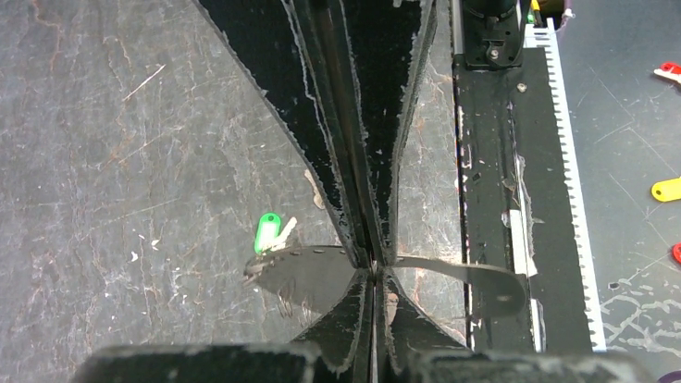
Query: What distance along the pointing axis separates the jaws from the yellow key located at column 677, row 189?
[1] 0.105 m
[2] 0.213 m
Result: [2] 0.213 m
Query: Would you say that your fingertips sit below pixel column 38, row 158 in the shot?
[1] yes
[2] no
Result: [1] yes
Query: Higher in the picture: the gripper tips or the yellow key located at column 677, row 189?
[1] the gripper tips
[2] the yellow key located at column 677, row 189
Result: [2] the yellow key located at column 677, row 189
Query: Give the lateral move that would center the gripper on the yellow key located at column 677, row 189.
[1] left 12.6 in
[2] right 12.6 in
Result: [2] right 12.6 in
